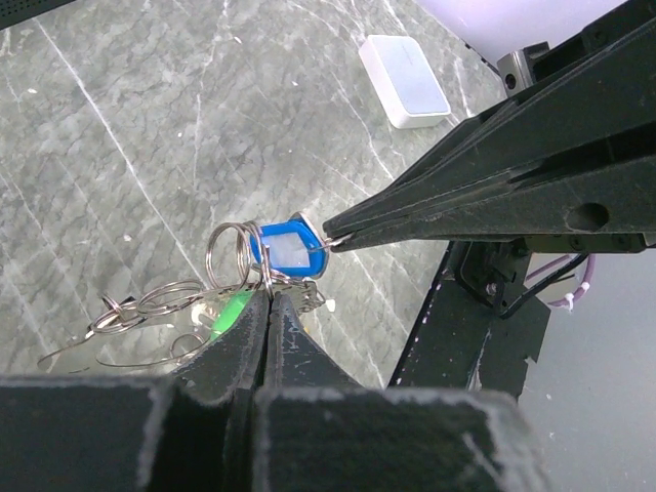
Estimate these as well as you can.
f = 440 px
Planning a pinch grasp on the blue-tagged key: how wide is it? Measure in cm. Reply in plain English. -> I'd estimate 2.0 centimeters.
